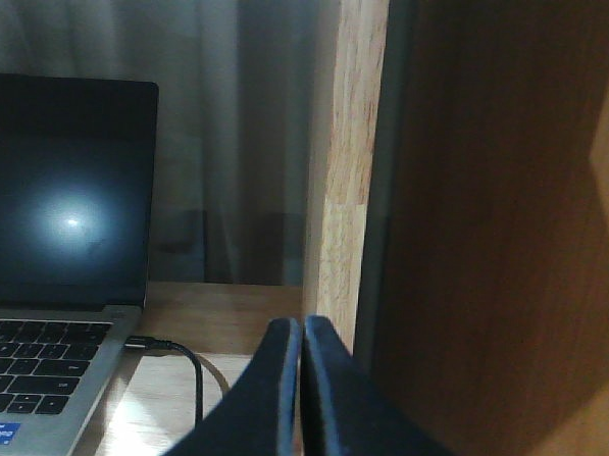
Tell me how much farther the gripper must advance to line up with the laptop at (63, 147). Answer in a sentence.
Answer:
In the pointing direction, the distance still to close between the jaws and the laptop at (63, 147) is 37.9 centimeters.
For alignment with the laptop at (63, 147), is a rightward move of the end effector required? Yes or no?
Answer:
No
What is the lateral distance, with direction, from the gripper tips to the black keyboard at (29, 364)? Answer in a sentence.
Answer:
Lining my fingers up with the black keyboard at (29, 364) takes a sideways move of 20.3 centimeters left.
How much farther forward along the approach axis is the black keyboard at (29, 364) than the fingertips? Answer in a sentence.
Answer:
The along-axis distance from the fingertips to the black keyboard at (29, 364) works out to 22.9 centimeters.
